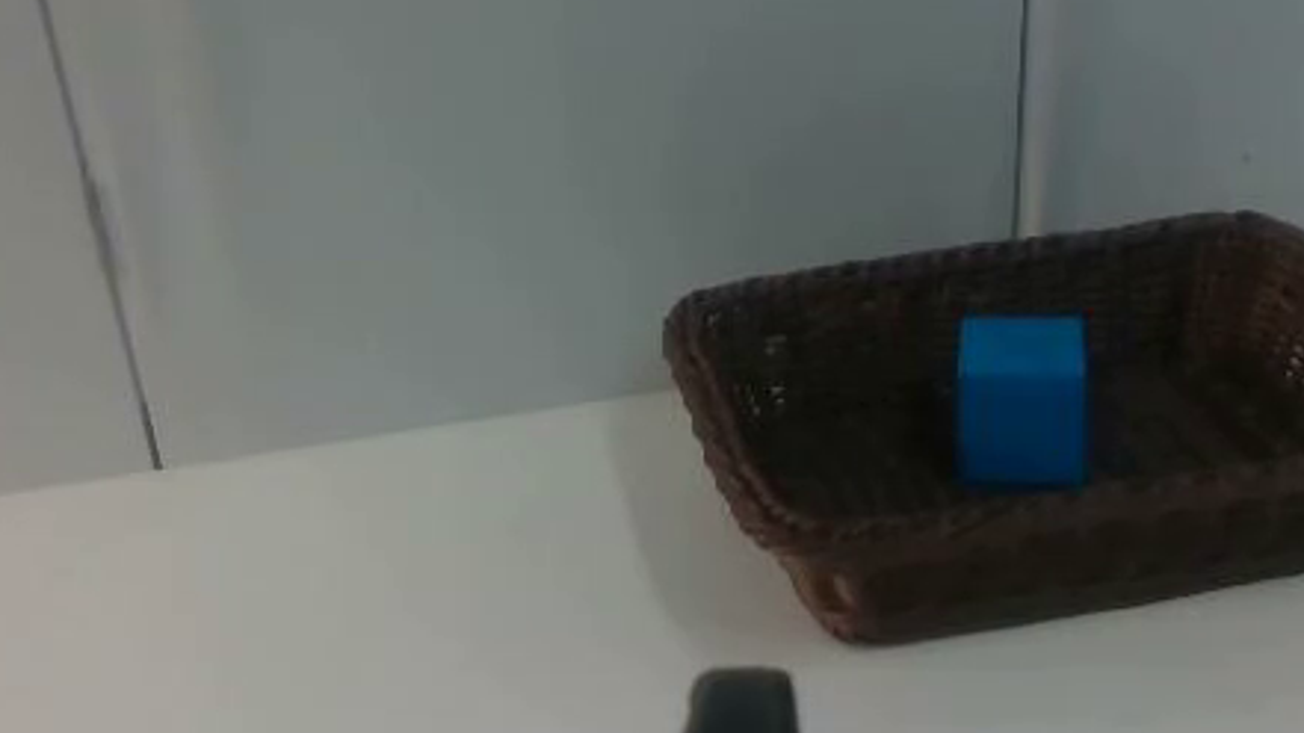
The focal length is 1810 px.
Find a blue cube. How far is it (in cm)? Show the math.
Location: (1018, 365)
Opposite edges: (959, 401), (1086, 401)
Size in pixels = 1086 - 959 = 127 px
Actual size ≈ 4.8 cm
Depth = focal length · actual size / size in pixels = 1810 · 4.8 / 127 = 68.4 cm
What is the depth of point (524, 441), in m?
0.81
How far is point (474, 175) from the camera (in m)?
0.76
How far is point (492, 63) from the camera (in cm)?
73.7
